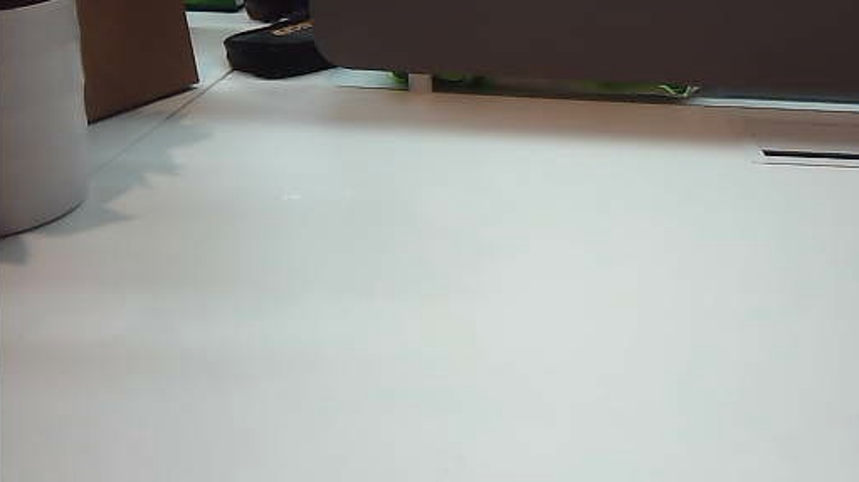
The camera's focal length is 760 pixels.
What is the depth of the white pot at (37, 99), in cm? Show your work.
Real span ~ 13.8 cm
Opposite edges: (39, 4), (39, 224)
Span in pixels = 224 - 4 = 220 px
Depth = focal length * real span / span in pixels = 760 * 13.8 / 220 = 47.7 cm
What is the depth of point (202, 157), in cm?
60.6
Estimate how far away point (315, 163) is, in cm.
60.6
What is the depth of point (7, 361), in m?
0.374
